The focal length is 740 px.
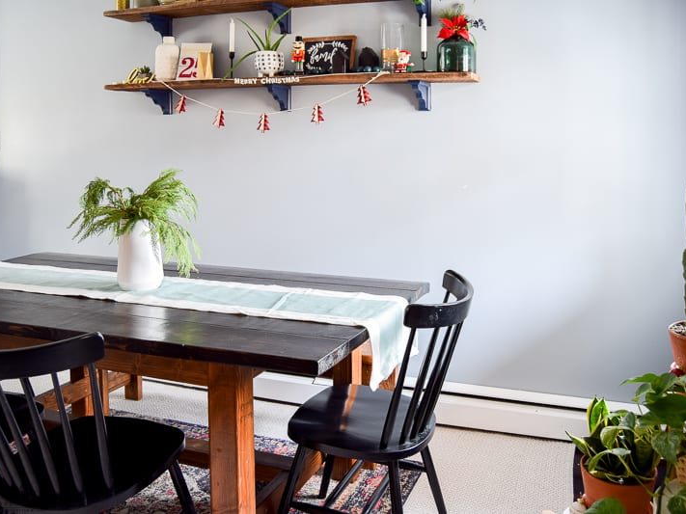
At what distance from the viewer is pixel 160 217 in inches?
89.7

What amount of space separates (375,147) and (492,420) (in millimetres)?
1268

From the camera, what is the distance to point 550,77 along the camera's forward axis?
296 centimetres

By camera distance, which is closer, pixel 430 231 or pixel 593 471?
pixel 593 471

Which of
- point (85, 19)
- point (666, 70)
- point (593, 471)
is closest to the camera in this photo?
point (593, 471)

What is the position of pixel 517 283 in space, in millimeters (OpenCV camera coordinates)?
(725, 108, 3095)

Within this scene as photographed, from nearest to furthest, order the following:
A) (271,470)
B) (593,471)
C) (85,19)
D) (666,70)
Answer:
(593,471), (271,470), (666,70), (85,19)

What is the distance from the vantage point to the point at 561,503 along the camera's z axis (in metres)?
2.48

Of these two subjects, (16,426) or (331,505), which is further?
(331,505)

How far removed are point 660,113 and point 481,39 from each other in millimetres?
753

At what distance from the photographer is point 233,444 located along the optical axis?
178cm

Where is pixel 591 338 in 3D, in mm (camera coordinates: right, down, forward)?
(1004, 331, 3009)

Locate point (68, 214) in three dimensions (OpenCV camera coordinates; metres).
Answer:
(-1.46, -0.23, 3.95)

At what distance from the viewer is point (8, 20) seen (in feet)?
13.1

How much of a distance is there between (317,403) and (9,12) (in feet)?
9.99

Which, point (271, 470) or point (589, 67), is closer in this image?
point (271, 470)

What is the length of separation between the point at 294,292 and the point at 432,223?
3.39 feet

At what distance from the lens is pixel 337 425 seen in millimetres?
2006

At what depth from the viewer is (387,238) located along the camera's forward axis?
3.28 metres

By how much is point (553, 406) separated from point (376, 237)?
1.03 metres

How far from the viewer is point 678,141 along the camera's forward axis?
279cm

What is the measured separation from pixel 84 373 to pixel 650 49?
253cm

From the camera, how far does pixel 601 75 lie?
2.89m
